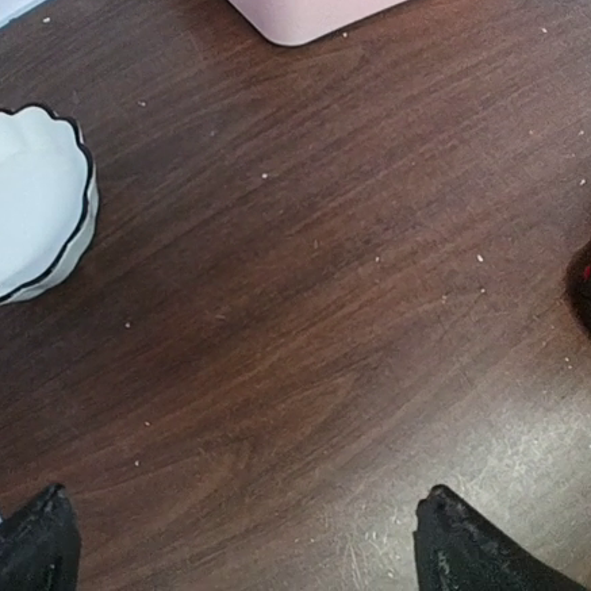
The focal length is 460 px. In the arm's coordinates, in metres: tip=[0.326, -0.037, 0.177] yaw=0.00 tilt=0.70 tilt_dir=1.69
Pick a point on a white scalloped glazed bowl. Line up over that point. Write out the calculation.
White scalloped glazed bowl: at (6, 222)
Spot straight below the gripper: (273, 446)
Offset right in the image: about -0.185 m
Offset up in the image: about 0.141 m
Image right, in the arm's axes = (cos(yaw), sin(yaw)) = (cos(0.00), sin(0.00)) = (1.000, 0.000)
Image up, in the arm's axes = (-sin(yaw), cos(yaw)) = (0.000, 1.000)
Move = offset right * image right + offset up * image up = -0.185 * (1.000, 0.000) + 0.141 * (0.000, 1.000) = (-0.185, 0.141) m
Target = tip + move = (0.326, -0.037) + (-0.185, 0.141) = (0.141, 0.104) m
Length of the move = sqrt((-0.185)^2 + 0.141^2) = 0.233 m
Lined up to begin with (within 0.02 m)? 0.233 >= 0.02, so no
